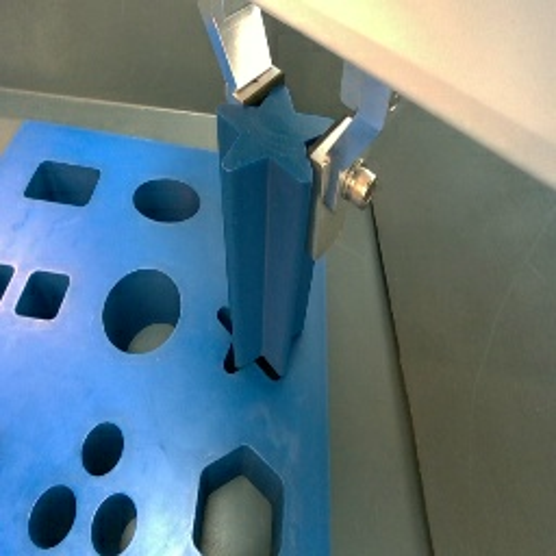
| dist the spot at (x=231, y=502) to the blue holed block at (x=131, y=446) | 6.7 centimeters |
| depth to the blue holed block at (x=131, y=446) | 16.1 centimeters |
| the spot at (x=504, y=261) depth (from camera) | 21.9 centimeters |
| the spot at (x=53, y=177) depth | 24.5 centimeters |
